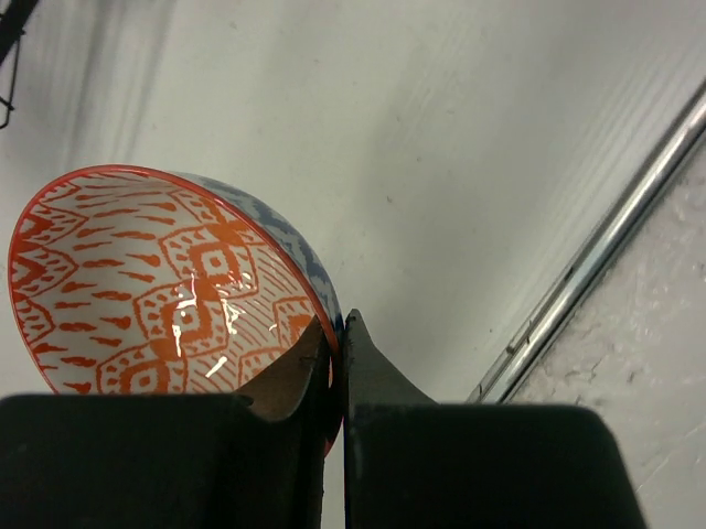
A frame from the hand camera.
Prompt: In the actual world, point (27,246) is how far from the held bowl at (154,276)? Measure in centimetres.
Response: 4.1 cm

Prompt: Is the camera closer to point (34,39) than to the held bowl at (154,276)?
Response: No.

Prompt: Please determine how far apart point (270,202) and point (628,224) are. Measure in centimetres.
Response: Close to 23.0 cm.

Prompt: From the camera's point of view, is point (27,246) or point (628,224) farther away?
Response: The more distant is point (628,224).

Prompt: What's the distance from my viewpoint to point (70,36)? Measure in centimetres.
Response: Looks like 34.2 cm.

Prompt: What distance is there between point (611,29) and point (34,39)? Measure in centimetres.
Response: ~42.9 cm

Prompt: From the camera's point of view, which is nearer: point (611,29) or point (96,280)?
Response: It's point (96,280).

